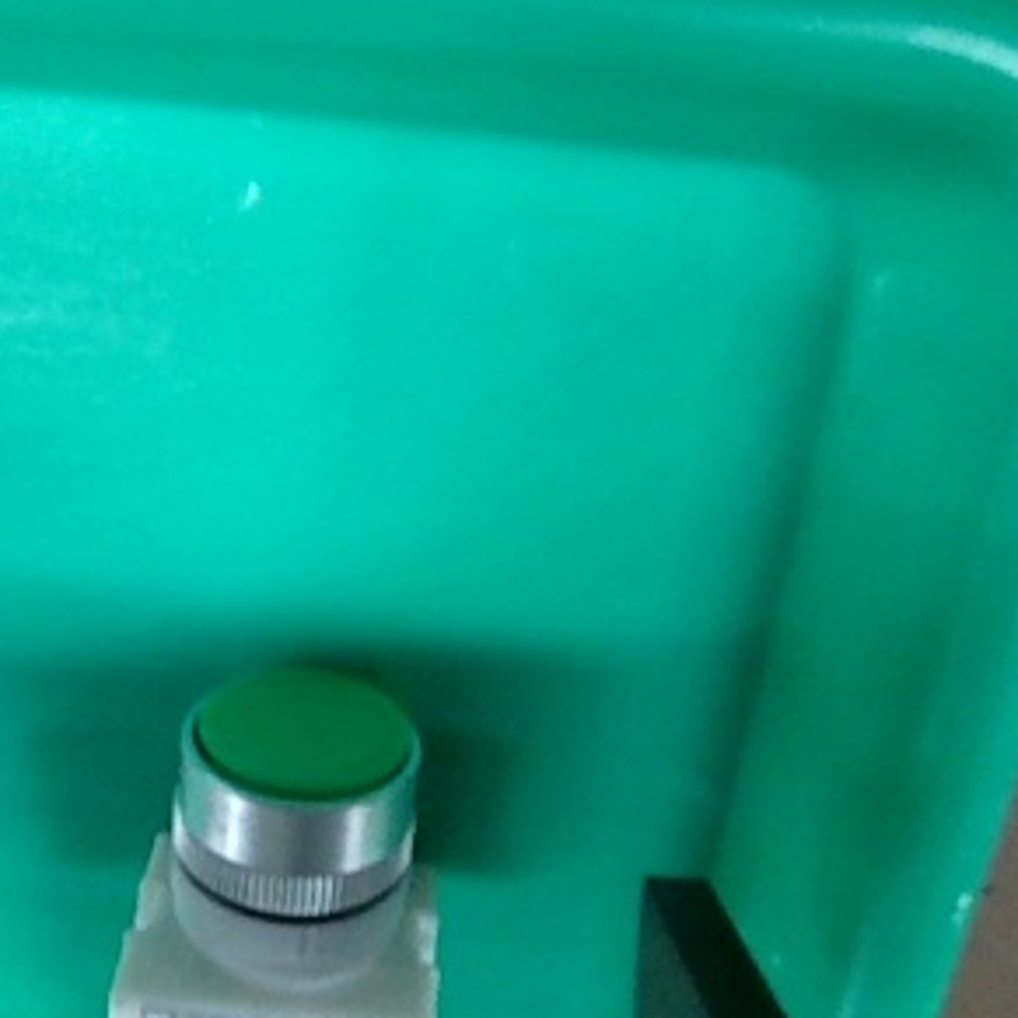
Is the green button at column 292, row 732's width bigger than 1 cm? Answer yes or no.
yes

Looking at this photo, what's the depth of the green button at column 292, row 732? Roughly is fine.
15 cm

